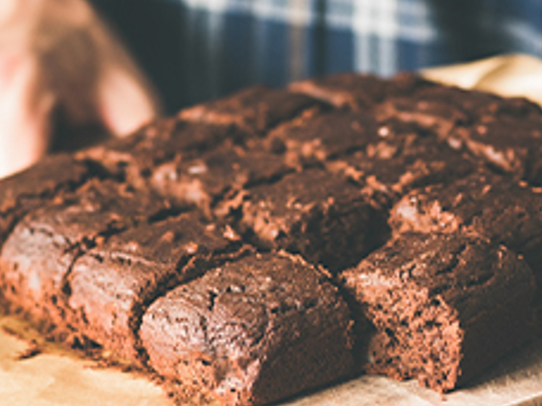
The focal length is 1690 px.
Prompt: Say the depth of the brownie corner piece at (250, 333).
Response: 19.1 inches.

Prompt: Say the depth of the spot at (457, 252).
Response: 20.2 inches.

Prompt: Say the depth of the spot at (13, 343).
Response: 20.7 inches.

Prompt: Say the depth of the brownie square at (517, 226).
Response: 21.0 inches.

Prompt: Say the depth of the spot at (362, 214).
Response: 21.5 inches.

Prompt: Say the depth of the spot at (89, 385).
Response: 19.7 inches.

